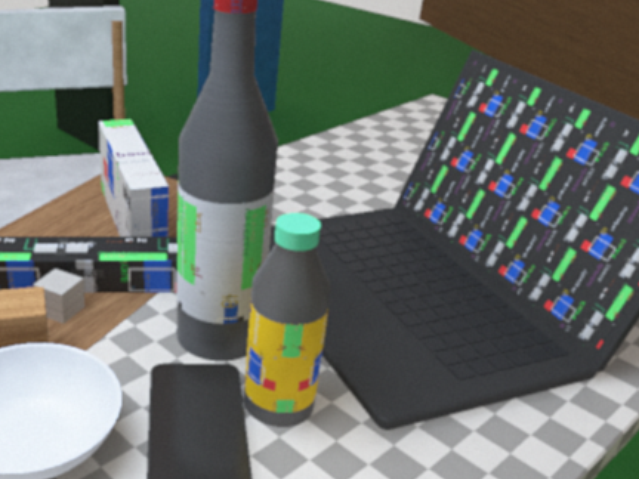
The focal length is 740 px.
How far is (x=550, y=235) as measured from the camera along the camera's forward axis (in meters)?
0.720

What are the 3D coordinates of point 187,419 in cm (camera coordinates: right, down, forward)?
(-9.9, 13.6, 54.9)

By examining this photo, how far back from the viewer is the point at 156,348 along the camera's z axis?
2.068 ft

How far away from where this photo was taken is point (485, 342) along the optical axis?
0.678m

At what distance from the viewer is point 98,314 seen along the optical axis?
662 mm

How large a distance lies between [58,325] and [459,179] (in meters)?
0.441

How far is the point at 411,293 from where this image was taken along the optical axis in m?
0.732

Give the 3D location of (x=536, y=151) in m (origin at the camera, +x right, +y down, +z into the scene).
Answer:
(0.200, -0.082, 0.749)

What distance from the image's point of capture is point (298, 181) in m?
0.959

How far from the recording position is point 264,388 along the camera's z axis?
1.812ft

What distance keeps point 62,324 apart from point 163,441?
179mm

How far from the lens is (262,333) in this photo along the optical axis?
53.2 cm

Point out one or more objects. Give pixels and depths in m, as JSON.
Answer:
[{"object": "bottle", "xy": [225, 187], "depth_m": 0.546}, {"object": "block", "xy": [5, 320], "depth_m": 0.550}, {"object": "cube", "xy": [62, 294], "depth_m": 0.629}, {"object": "box", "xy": [83, 260], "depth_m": 0.670}]

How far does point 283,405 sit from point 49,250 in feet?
0.927

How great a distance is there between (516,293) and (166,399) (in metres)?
0.355
